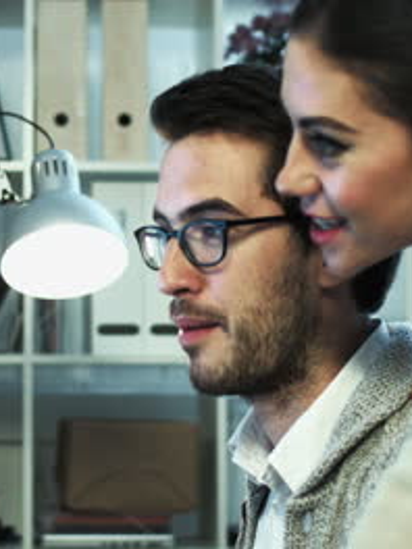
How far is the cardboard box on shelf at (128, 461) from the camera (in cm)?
265.8
